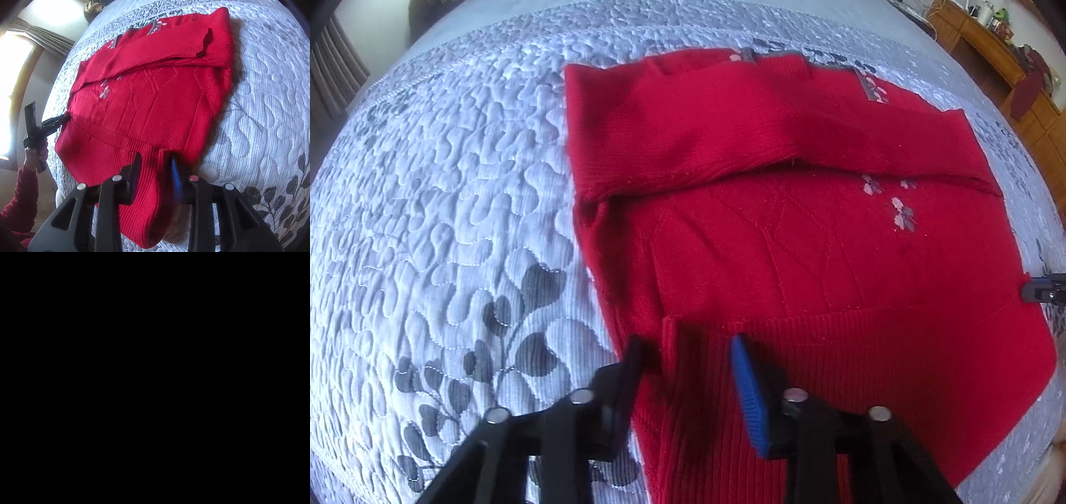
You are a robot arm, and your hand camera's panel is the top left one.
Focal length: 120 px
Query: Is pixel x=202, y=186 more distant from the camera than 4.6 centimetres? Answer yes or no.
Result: yes
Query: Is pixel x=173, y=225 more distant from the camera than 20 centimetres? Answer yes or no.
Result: no
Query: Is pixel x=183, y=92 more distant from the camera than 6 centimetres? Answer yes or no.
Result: yes
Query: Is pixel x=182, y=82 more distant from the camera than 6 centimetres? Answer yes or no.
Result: yes
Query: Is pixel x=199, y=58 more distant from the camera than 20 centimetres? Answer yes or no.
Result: no
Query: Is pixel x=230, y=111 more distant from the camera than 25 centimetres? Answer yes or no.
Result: no
